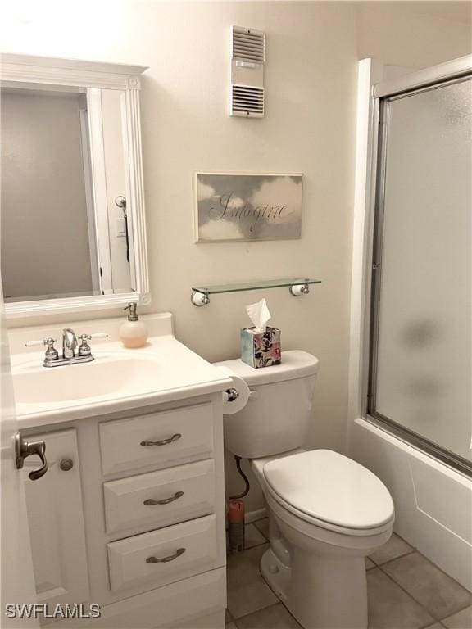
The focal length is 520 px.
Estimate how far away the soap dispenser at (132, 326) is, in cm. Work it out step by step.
Endpoints: (127, 304), (145, 346)
Actual size ≈ 15.1 cm
Size in the image = √((145 − 127)² + (346 − 304)²) = 46 px
Distance from the camera = focal length × actual size ÷ size in the image = 520 × 15.1 ÷ 46 = 170.7 cm
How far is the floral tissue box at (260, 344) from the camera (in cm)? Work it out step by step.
Endpoints: (266, 326), (266, 367)
Actual size ≈ 14.7 cm
Size in the image = 367 − 326 = 41 px
Distance from the camera = focal length × actual size ÷ size in the image = 520 × 14.7 ÷ 41 = 186.4 cm
